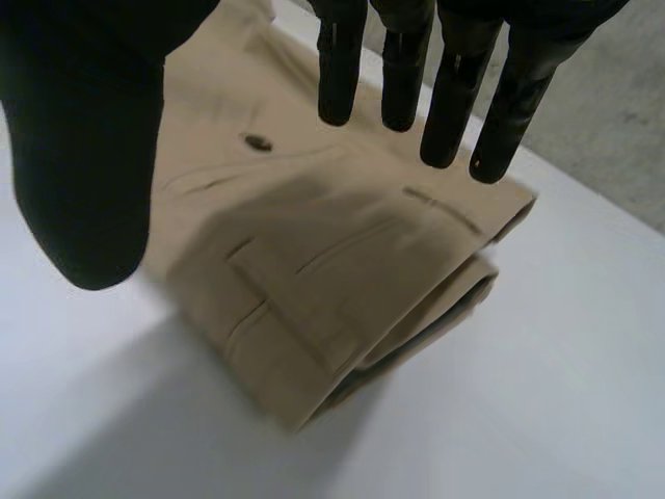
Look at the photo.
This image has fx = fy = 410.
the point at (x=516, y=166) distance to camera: 0.587 meters
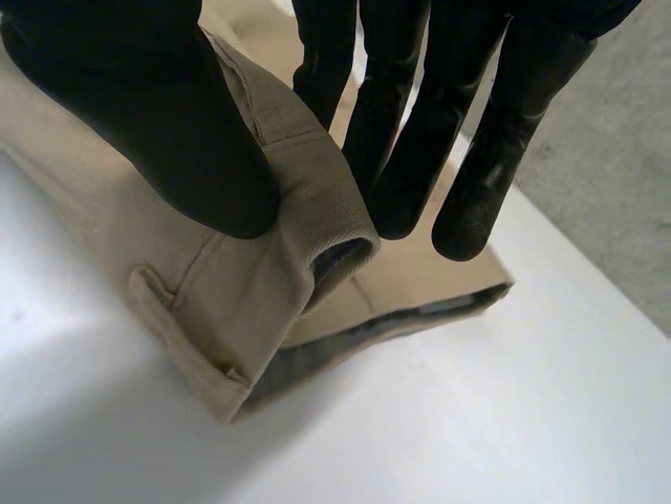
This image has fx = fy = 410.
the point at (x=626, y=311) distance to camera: 0.602 meters
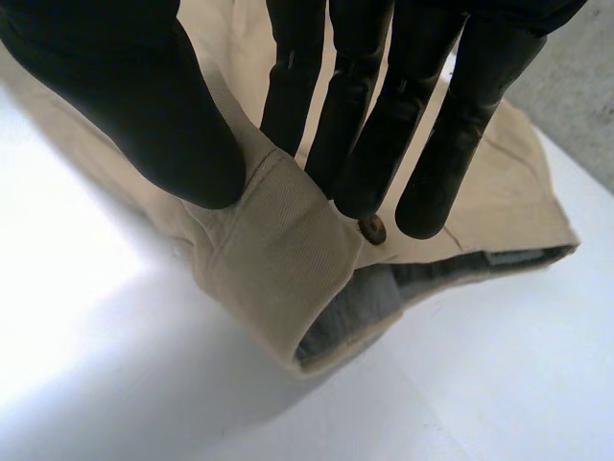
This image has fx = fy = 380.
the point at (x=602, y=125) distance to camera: 0.543 meters
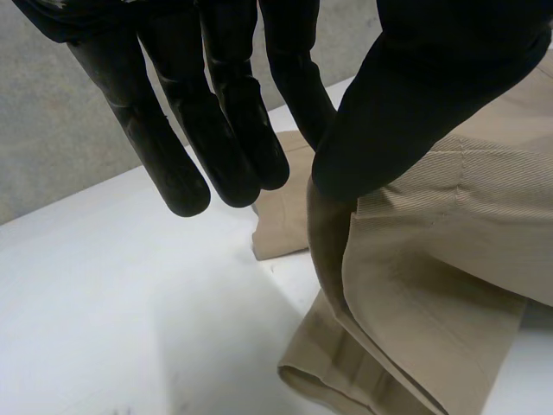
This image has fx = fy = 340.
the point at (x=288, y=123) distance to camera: 0.709 meters
